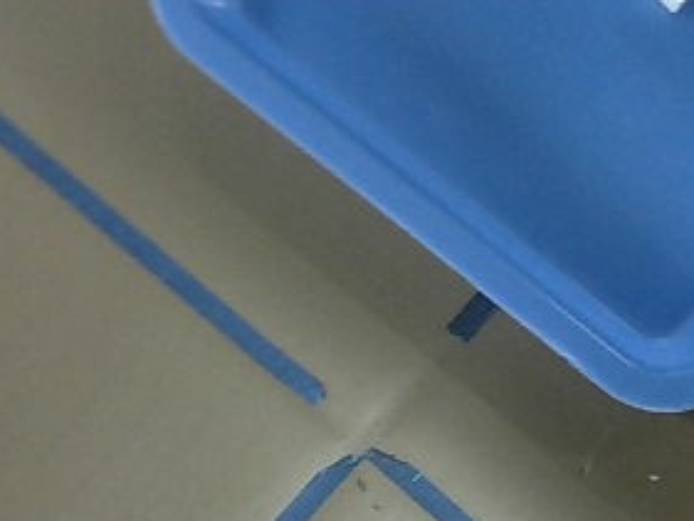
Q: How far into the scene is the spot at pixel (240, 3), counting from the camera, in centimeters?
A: Approximately 44.6 centimeters.
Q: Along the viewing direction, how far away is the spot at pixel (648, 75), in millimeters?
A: 425 millimeters, roughly.
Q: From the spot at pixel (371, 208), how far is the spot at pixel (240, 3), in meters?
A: They're about 0.092 meters apart.
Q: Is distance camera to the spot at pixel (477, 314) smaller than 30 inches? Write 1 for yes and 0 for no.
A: 1
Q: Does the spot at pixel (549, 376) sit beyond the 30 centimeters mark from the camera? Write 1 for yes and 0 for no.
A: 1
